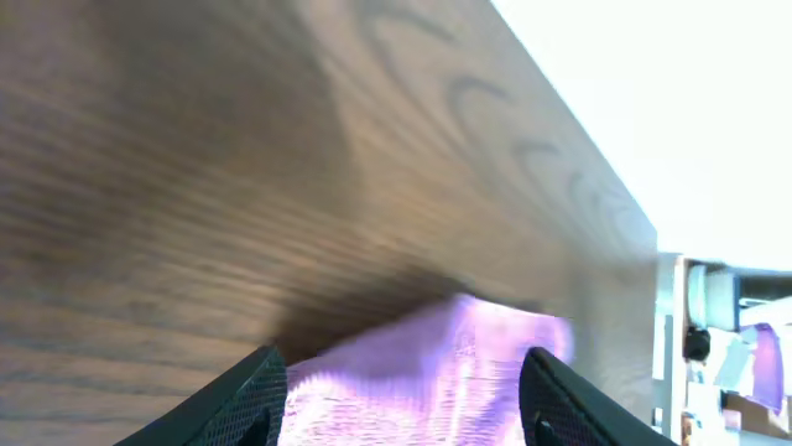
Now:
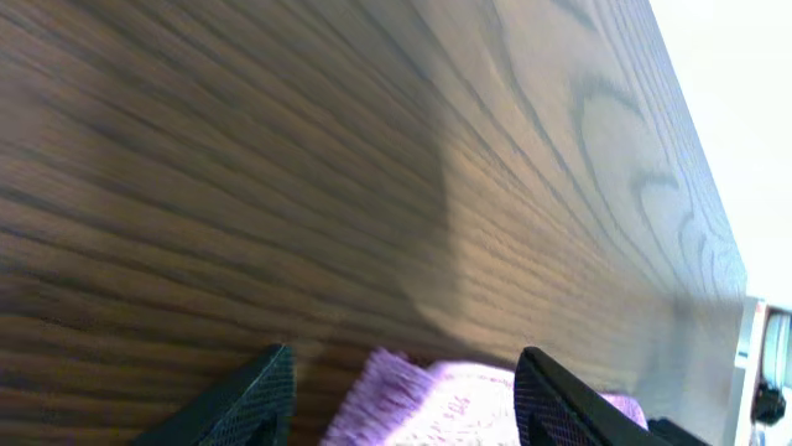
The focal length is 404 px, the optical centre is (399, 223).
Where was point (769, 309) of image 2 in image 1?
[688, 261]
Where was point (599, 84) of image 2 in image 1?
[470, 81]
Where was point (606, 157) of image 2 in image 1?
[486, 132]
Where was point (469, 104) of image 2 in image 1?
[369, 100]
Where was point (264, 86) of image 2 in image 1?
[245, 96]
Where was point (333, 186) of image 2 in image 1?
[289, 150]
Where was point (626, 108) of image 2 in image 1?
[498, 96]
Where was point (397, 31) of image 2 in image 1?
[316, 60]
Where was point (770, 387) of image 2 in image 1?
[699, 329]
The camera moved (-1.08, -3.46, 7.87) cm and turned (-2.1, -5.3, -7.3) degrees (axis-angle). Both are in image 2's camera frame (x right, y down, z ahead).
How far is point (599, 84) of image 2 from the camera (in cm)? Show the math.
Same point in image 1: (470, 81)
Lens distortion: small
Without the rotation = (470, 81) rotated by (2.1, 5.3, 7.3) degrees = (530, 74)
Disparity in x = 530 - 599 = -69 px
Pixels from centre = 530 - 399 = 131 px
Depth = (focal length * move right - pixels from centre * move ahead) / disparity = (404 * (-1.08) - 131 * 7.87) / (-69) = (-436.32 - 1030.97) / (-69) = -1467.29 / (-69) = 21.3 cm
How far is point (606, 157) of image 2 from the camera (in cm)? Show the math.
Same point in image 1: (486, 132)
Lens distortion: small
Without the rotation = (486, 132) rotated by (2.1, 5.3, 7.3) degrees = (539, 128)
Disparity in x = 539 - 606 = -67 px
Pixels from centre = 539 - 399 = 140 px
Depth = (focal length * move right - pixels from centre * move ahead) / disparity = (404 * (-1.08) - 140 * 7.87) / (-67) = (-436.32 - 1101.8) / (-67) = -1538.12 / (-67) = 23.0 cm
